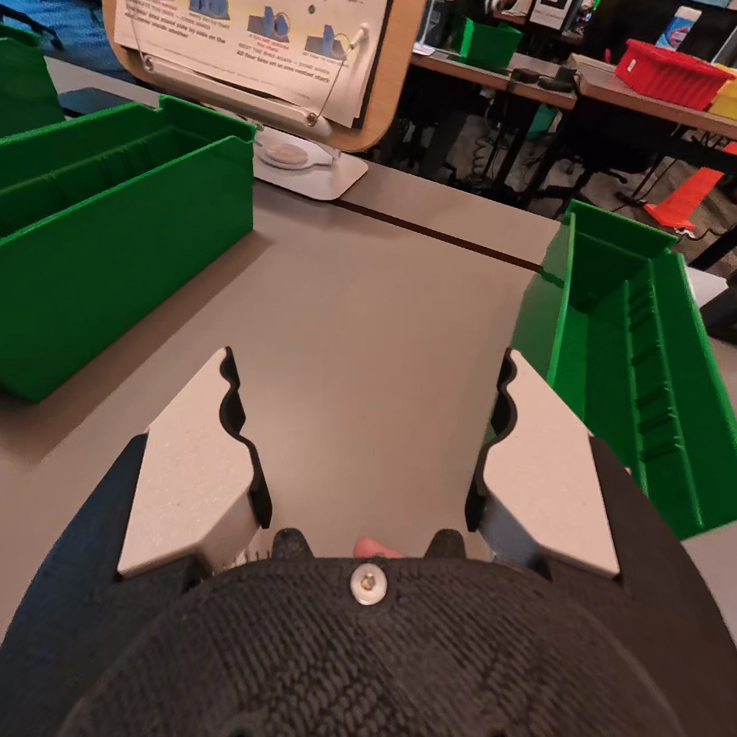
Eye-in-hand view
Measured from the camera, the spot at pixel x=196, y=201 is 26.6 centimetres away.
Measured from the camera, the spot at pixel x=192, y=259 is 29.3 centimetres away.
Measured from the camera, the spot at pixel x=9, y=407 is 20.9 centimetres away.
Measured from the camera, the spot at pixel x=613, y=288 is 34.7 centimetres away.
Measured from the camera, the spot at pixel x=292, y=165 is 46.6 centimetres away.
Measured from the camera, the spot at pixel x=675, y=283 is 26.3 centimetres away.
